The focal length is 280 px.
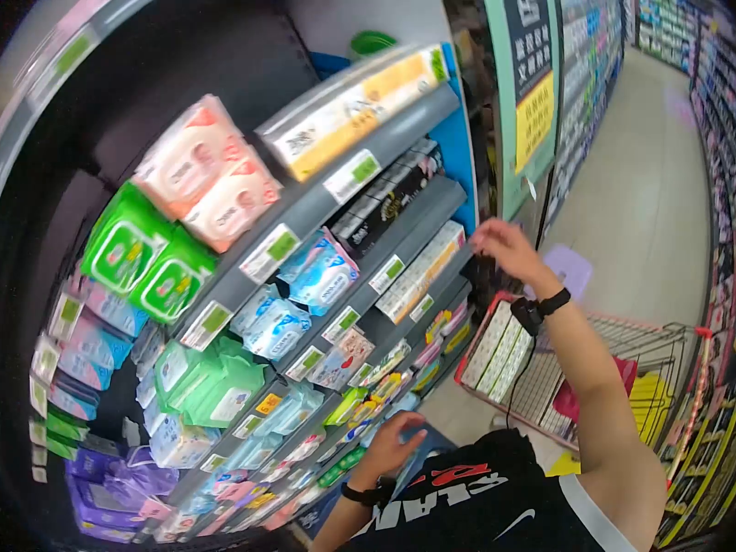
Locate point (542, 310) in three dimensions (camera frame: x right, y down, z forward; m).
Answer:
(0.285, 0.059, 0.398)

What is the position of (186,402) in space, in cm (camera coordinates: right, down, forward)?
(-35.1, 24.7, 42.4)

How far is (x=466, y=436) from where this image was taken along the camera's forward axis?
4.030 feet

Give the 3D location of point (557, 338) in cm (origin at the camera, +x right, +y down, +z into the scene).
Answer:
(30.4, 10.5, 37.4)

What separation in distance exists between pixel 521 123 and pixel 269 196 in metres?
0.561

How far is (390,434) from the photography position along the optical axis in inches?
17.53

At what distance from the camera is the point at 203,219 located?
29.8 centimetres

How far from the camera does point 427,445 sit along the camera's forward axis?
1.262 m

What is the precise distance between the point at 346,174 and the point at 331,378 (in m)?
0.472

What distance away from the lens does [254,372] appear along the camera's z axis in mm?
485

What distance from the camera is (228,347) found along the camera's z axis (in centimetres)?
48.0

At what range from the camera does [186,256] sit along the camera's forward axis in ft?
0.996

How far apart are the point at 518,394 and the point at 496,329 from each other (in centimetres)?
30.3

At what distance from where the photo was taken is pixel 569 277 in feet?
3.211

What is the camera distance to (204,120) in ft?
0.756
